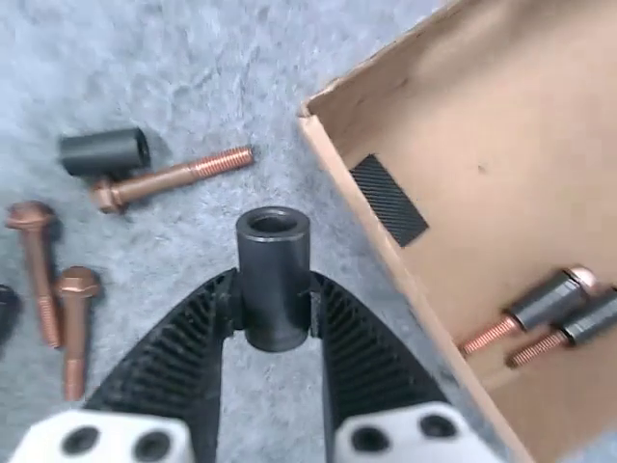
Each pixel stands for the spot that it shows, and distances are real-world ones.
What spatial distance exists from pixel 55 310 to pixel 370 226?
0.534 feet

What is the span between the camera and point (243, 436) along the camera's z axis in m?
0.248

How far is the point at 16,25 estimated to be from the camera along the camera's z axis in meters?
0.188

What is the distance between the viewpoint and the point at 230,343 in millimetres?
234

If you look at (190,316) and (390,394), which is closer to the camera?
(390,394)

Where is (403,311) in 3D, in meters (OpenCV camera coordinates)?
(0.054, 0.045, 0.233)

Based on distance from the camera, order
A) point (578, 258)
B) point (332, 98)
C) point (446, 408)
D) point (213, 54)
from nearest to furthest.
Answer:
point (446, 408), point (332, 98), point (213, 54), point (578, 258)

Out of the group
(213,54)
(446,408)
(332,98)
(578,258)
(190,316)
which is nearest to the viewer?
(446,408)

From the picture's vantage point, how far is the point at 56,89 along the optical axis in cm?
19.6

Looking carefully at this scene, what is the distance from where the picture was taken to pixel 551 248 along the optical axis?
231 mm

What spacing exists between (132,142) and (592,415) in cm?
24.8

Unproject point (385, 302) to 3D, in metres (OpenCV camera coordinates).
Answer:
(0.044, 0.040, 0.231)

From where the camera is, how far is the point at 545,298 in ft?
0.745

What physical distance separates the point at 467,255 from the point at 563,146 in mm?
71

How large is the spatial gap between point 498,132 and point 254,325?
0.159 metres

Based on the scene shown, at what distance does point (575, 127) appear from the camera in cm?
21.5

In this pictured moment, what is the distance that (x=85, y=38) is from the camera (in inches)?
7.53

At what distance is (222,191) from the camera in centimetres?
21.1

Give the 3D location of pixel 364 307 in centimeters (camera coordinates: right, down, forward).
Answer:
(1.7, 2.2, 11.8)

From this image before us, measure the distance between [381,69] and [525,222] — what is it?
0.119 m

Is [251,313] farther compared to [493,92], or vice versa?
[493,92]

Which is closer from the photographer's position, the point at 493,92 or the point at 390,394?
the point at 390,394

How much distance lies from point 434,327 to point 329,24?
0.436 ft
